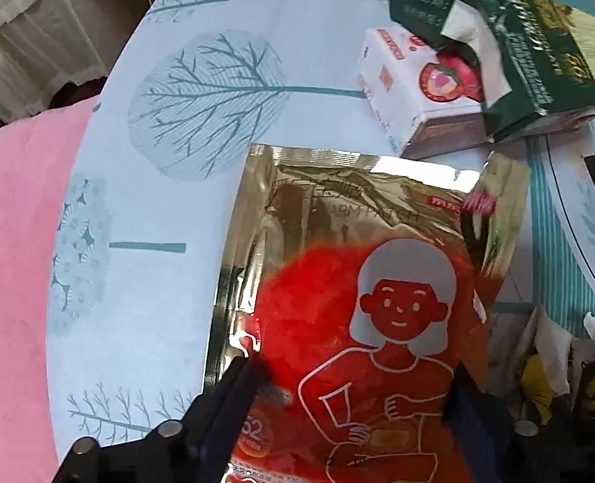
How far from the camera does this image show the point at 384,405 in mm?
100

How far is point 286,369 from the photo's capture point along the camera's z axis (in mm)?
112

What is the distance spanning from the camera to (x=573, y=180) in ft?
0.526

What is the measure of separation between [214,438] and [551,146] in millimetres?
250

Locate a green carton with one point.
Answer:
(507, 44)

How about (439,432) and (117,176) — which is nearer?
(439,432)

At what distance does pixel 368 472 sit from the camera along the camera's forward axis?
0.100m

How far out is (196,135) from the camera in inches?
6.67

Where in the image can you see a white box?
(417, 92)

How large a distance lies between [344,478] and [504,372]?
0.102 m

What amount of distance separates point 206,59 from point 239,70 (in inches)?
1.08

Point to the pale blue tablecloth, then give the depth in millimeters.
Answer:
(164, 176), 165 millimeters

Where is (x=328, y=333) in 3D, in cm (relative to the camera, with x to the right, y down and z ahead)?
(1.0, 3.2, 10.9)

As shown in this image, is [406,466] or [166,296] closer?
[406,466]

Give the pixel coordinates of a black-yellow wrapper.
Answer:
[591,387]

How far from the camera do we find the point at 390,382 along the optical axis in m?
0.100

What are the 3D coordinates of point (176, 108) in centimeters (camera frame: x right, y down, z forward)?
(-7.4, -8.0, 17.4)

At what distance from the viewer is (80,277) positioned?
0.513 ft

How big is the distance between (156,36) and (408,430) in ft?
0.931

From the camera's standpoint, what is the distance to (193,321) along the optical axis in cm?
14.9
